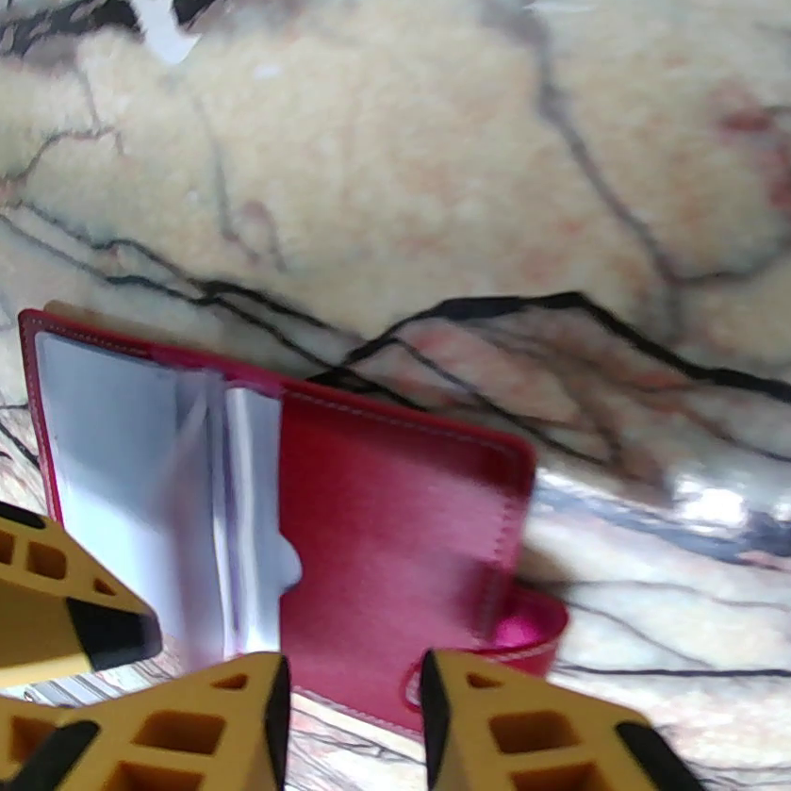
Relative to the jaws, the side-to-side position of the holder at (403, 534) is 0.7 centimeters to the right.
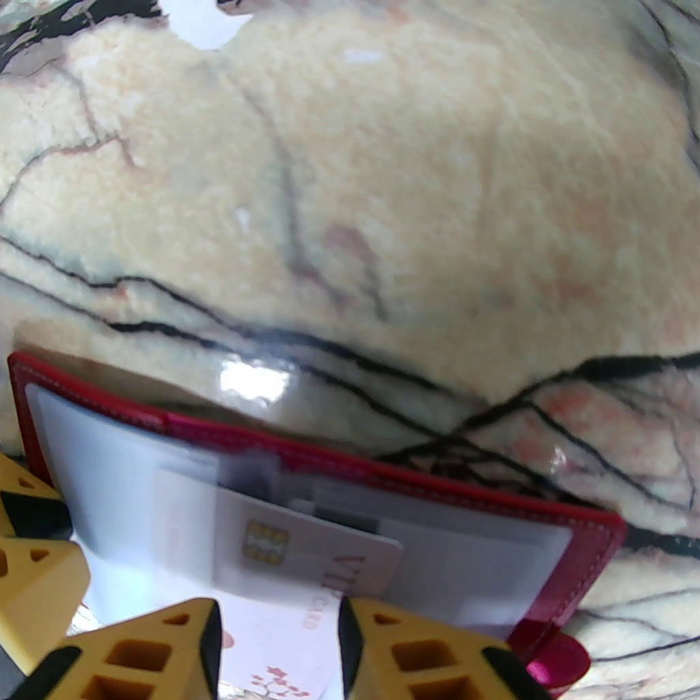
Relative to the jaws, the side-to-side position of the holder at (437, 485) is 2.6 centimeters to the right.
